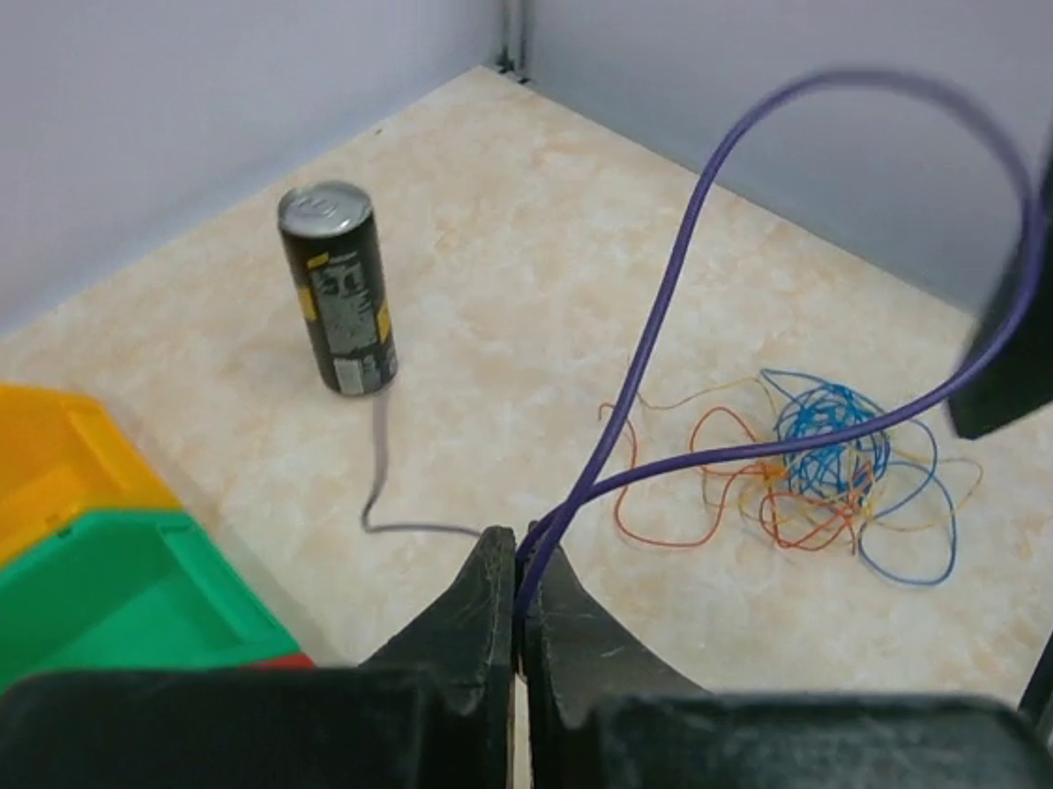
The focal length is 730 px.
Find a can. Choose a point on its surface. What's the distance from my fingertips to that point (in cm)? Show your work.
Where the fingertips would meet: pixel (522, 545), depth ≈ 14.9 cm
Can: pixel (326, 220), depth ≈ 42.2 cm
Forward = object depth − fingertip depth = 42.2 − 14.9 = 27.3 cm
Right of the fingertips ≈ -11.1 cm
Down from the fingertips ≈ -15.2 cm
Straight-line distance = √(forward² + right² + down²) = √(27.3² + (-11.1)² + (-15.2)²) = 33.2 cm
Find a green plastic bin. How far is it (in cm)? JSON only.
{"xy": [126, 589], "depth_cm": 43.1}
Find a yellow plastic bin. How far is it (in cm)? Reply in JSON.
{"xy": [6, 467], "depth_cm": 46.2}
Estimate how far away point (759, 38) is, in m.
0.646
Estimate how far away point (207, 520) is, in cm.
47.5
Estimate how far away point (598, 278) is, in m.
0.613
